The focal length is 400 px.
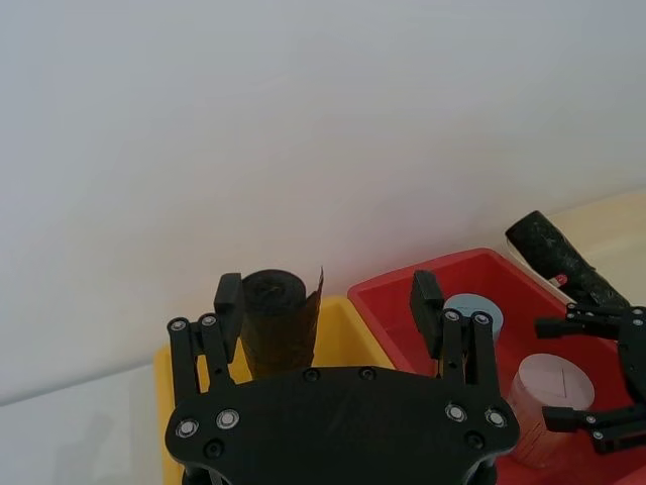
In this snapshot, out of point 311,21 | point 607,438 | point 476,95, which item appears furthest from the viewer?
point 476,95

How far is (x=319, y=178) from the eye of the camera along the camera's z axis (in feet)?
1.207

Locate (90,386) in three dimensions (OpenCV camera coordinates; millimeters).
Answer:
(-235, 144, 400)

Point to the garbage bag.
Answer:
(553, 251)

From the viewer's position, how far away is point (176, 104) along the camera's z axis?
0.951 feet

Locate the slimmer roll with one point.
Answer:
(274,322)

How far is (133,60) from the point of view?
0.878 ft

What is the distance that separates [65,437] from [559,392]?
1.403 feet

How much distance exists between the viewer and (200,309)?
40.8cm

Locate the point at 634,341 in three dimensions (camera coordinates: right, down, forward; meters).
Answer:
(0.206, 0.064, 0.260)

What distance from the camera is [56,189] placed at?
293 millimetres

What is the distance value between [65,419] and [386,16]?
463 mm

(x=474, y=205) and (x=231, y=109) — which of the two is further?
(x=474, y=205)

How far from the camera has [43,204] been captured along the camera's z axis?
0.974 ft

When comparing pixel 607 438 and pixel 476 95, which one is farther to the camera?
pixel 476 95

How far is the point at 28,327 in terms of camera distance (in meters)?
0.349

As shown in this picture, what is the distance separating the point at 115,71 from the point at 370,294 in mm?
301

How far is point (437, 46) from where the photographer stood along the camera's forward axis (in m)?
0.352
